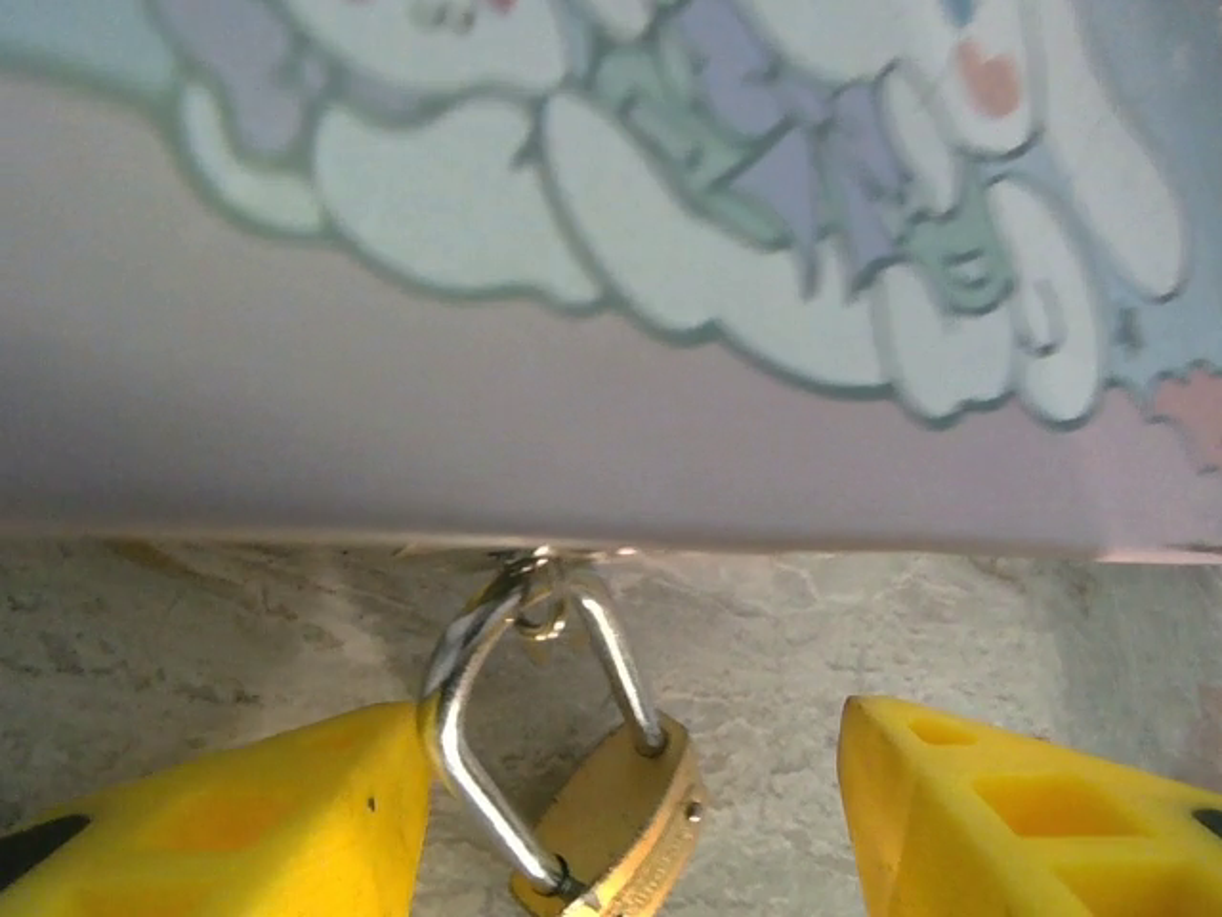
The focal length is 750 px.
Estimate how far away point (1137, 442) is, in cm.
7.1
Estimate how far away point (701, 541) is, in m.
0.039
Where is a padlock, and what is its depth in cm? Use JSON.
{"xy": [608, 851], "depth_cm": 9.5}
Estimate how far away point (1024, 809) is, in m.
0.071
